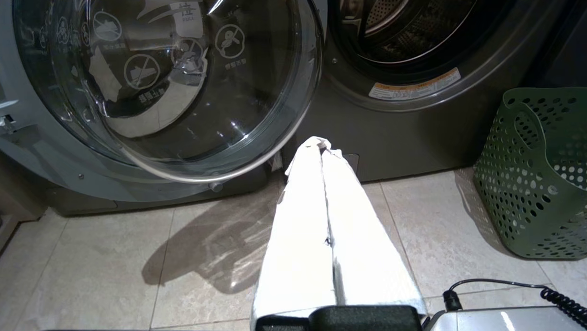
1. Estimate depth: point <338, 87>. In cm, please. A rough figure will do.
80 cm
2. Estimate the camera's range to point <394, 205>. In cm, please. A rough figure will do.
99 cm
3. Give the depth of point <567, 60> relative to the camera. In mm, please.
816 mm
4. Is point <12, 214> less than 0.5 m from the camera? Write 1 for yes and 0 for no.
0
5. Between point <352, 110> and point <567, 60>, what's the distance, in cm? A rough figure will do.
57 cm
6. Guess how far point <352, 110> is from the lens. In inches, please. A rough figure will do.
33 in
